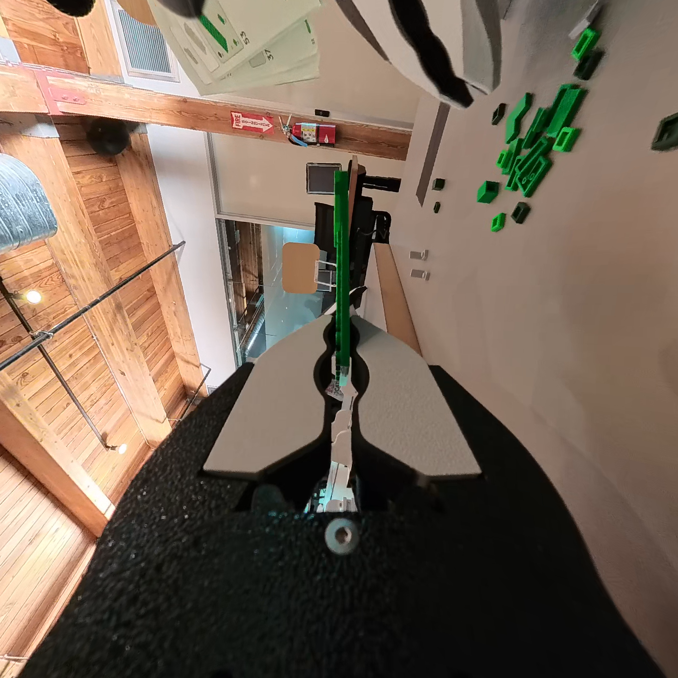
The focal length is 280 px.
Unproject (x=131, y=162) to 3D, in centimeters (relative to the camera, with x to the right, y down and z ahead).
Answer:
(-240.6, -204.9, 330.4)

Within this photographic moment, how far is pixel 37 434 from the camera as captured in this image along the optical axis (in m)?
2.368

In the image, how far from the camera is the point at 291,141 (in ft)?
6.776

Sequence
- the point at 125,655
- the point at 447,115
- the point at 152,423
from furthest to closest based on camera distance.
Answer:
the point at 152,423
the point at 447,115
the point at 125,655

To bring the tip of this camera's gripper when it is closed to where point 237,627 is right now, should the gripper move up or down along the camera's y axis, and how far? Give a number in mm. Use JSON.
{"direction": "down", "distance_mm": 50}

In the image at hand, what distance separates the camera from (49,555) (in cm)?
304.9

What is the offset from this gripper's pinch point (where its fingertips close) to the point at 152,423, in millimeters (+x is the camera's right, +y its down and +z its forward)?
(-2748, 1251, 4052)

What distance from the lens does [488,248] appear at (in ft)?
0.566

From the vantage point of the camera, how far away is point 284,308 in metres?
4.645

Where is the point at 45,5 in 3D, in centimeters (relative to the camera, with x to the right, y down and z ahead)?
(-246.0, -279.2, 238.4)

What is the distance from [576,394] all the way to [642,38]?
0.119 meters

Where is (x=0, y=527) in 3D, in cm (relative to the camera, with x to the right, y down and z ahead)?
(-300.1, 166.7, 252.2)

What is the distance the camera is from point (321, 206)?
2478 mm

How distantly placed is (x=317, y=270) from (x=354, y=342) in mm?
1853

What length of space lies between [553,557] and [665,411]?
5.7cm

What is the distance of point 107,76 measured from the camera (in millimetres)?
2836

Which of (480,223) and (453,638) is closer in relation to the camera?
(453,638)

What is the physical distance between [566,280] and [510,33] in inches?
7.19

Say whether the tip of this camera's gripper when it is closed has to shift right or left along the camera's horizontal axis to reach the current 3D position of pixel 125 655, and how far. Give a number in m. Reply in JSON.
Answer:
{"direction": "left", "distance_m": 0.029}

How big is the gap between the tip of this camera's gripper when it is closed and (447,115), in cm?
27.4

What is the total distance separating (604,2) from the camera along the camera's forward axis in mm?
109

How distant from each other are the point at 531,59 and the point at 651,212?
0.132 metres

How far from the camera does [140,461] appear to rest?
4375mm

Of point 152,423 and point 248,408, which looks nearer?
point 248,408

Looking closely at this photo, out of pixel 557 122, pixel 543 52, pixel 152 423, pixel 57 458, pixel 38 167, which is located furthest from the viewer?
pixel 152 423

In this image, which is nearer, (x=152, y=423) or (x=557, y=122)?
(x=557, y=122)

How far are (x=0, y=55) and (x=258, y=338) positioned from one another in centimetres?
371.6
